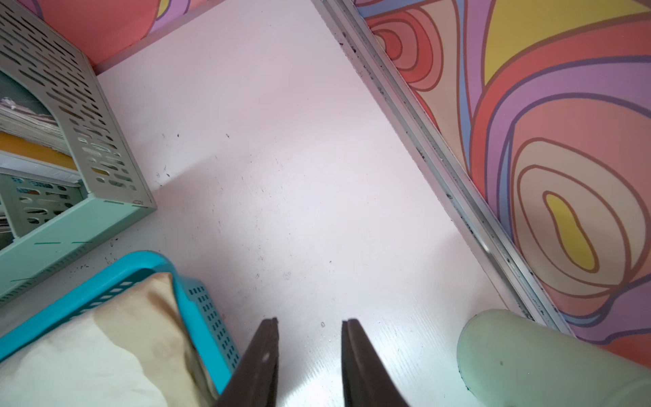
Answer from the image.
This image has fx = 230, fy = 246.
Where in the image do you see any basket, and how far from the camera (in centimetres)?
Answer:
(141,262), 20.1 cm
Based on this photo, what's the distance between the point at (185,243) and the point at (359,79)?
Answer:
32.6 cm
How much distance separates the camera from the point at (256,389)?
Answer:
6.3 cm
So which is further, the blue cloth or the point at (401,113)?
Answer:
This photo doesn't show any blue cloth.
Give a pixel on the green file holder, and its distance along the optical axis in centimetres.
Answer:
(88,218), 25.0 cm
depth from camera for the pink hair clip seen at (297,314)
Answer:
I can't tell, because I don't see any pink hair clip.
